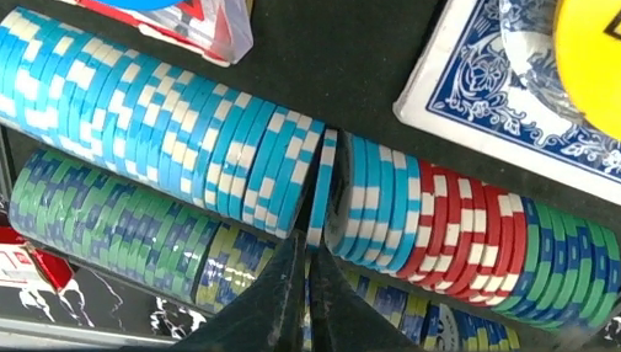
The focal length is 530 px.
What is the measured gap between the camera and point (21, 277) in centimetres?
31.0

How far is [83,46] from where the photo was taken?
0.464ft

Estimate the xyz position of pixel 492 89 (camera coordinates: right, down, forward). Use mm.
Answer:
(39, -19, 115)

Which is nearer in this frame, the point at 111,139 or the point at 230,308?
the point at 230,308

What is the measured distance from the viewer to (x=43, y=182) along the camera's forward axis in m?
0.17

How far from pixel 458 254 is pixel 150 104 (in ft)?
0.29

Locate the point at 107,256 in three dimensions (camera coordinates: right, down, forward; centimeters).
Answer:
(-6.8, 2.7, 17.9)

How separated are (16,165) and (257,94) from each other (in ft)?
0.35

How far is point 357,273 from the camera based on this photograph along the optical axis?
0.17m

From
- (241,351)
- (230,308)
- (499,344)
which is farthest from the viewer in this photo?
(499,344)

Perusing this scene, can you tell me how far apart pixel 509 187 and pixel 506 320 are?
56mm

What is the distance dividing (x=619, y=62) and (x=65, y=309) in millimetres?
357

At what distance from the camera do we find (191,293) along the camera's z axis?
17.8 cm

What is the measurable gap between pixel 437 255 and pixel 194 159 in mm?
68

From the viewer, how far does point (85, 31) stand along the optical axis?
0.14 meters

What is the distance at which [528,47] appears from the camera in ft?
0.34

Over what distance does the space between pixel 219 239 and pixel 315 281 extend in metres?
0.07

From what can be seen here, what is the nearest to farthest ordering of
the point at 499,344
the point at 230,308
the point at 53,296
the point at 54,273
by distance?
the point at 230,308 < the point at 499,344 < the point at 54,273 < the point at 53,296

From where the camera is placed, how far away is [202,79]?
0.14 m

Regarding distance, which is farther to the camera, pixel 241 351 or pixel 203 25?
pixel 203 25

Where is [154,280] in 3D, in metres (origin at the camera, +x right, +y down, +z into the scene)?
(-0.053, 0.035, 0.180)

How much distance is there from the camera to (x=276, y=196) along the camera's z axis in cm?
13.9
